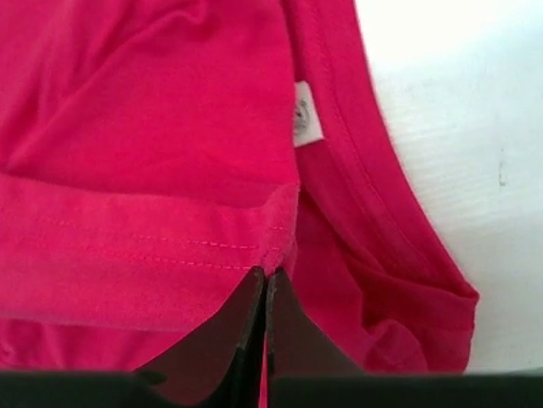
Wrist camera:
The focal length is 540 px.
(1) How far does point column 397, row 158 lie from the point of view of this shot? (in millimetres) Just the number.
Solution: 229
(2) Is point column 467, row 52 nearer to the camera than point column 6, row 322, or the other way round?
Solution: point column 467, row 52
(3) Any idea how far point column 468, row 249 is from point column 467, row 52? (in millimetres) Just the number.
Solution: 84
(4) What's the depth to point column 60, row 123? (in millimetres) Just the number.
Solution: 241
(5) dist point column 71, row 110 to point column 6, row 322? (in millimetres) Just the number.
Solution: 120
